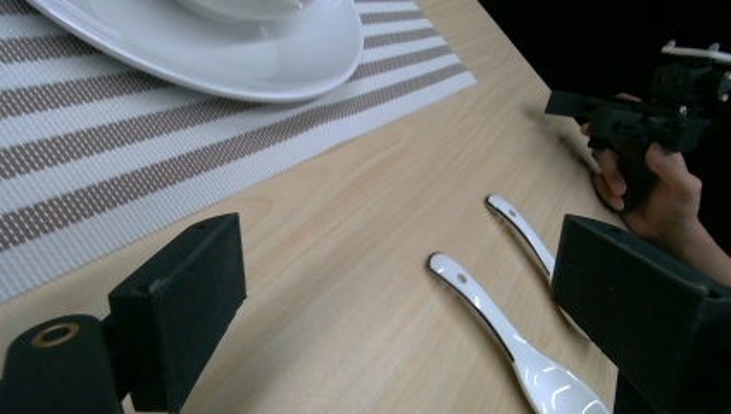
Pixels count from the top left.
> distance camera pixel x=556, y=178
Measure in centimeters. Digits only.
36.9
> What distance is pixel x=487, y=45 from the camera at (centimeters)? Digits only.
43.6
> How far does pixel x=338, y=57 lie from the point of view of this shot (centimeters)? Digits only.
23.1
